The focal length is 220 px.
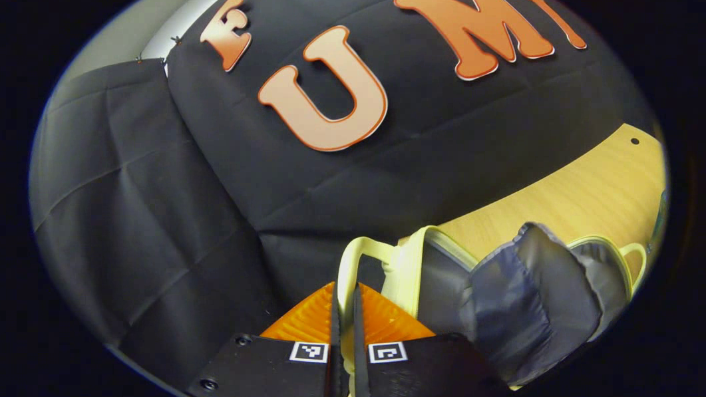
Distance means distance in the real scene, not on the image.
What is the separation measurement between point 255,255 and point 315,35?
79.1 centimetres

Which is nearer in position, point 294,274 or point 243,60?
point 243,60

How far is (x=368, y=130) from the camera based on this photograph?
50.6 cm

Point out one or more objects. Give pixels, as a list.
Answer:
- table (586,188)
- suitcase lid (446,274)

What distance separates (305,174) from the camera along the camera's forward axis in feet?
1.976

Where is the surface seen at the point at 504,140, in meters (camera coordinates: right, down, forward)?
(0.418, -0.175, 0.456)

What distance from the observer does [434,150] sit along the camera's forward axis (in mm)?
514

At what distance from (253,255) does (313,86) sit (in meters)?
0.632

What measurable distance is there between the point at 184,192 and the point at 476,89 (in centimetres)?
88.3

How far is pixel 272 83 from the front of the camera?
0.469 meters

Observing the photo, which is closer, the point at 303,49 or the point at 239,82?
the point at 303,49

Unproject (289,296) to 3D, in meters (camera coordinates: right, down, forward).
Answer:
(-0.237, 0.420, 0.700)

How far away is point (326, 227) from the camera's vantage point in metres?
0.696

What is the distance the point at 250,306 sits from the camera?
543 mm

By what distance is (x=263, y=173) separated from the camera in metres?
0.616

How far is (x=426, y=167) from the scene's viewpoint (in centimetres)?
54.4

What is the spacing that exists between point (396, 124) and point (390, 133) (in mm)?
33

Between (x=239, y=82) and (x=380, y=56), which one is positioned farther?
(x=239, y=82)
